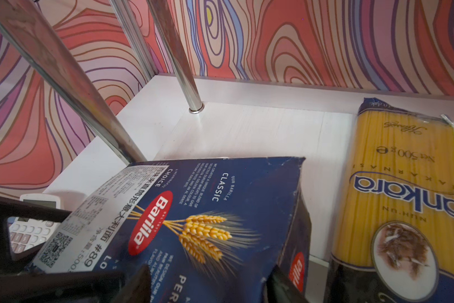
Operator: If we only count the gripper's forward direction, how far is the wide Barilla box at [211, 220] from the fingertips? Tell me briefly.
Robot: Looks like 3.8 centimetres.
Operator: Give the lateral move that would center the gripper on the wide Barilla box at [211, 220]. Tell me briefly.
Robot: Something like 0.2 centimetres right.
